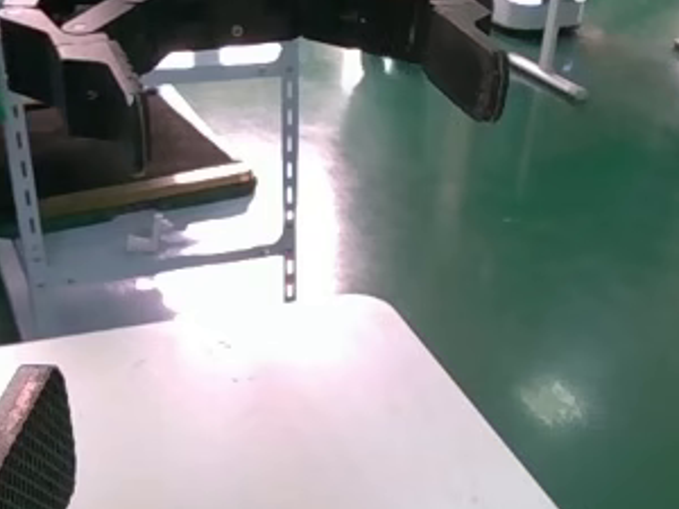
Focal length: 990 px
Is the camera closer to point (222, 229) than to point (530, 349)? yep
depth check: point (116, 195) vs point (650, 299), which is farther point (650, 299)
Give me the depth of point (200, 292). 2.01 m
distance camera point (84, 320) 1.88 m
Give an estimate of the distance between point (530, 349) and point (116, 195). 1.04 m
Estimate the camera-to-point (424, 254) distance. 2.69 m
